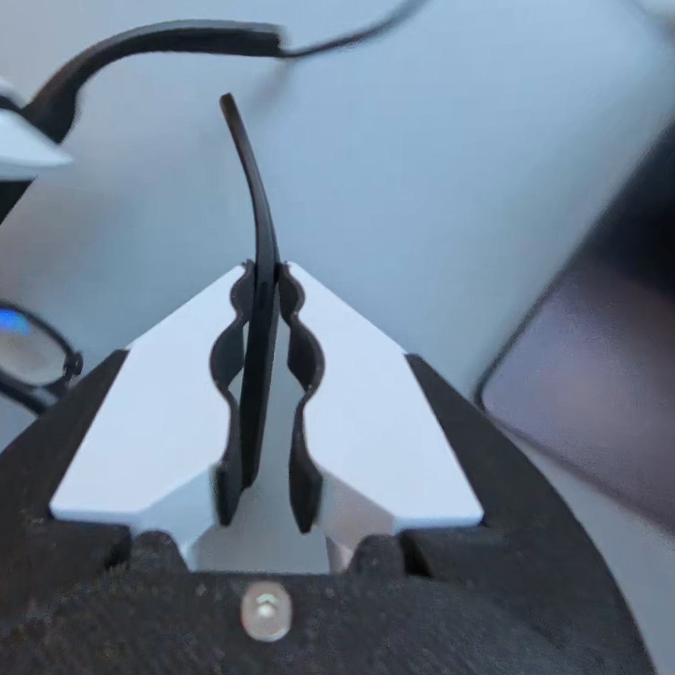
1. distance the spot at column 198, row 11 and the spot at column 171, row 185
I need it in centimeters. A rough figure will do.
Roughly 8cm.
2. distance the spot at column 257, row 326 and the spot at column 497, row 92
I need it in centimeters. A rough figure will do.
Roughly 15cm.
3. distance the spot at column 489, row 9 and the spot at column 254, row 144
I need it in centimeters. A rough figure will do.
Roughly 11cm.
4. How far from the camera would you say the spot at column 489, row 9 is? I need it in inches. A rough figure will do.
7in.
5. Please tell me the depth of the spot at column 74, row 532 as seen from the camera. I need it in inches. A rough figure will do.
About 2in.
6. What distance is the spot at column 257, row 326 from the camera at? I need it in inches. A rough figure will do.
It's about 6in away.
